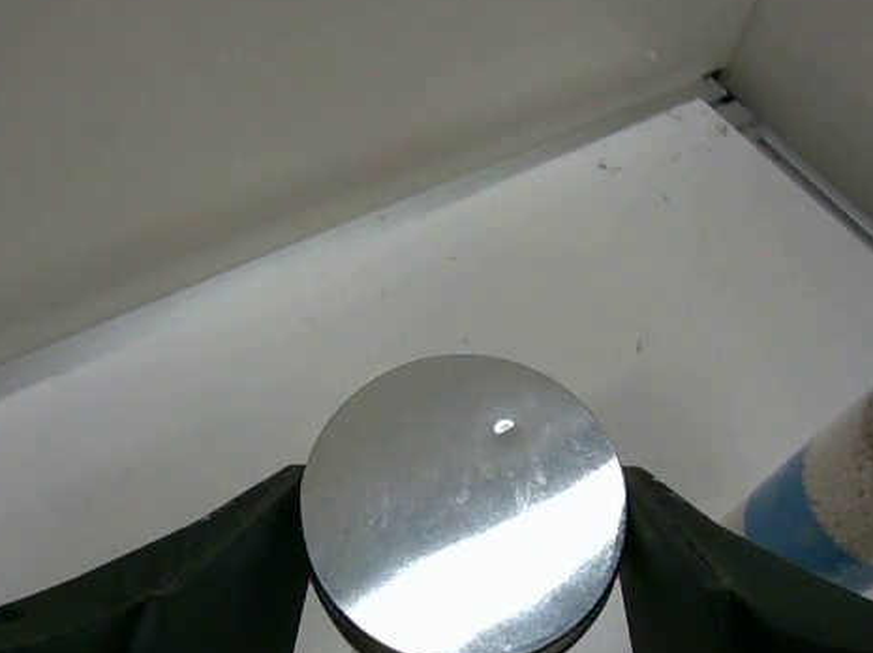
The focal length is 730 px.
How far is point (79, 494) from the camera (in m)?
0.323
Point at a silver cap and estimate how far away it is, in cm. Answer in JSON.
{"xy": [466, 490], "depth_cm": 12.8}
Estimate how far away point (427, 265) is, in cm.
41.3
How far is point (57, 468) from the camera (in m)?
0.328
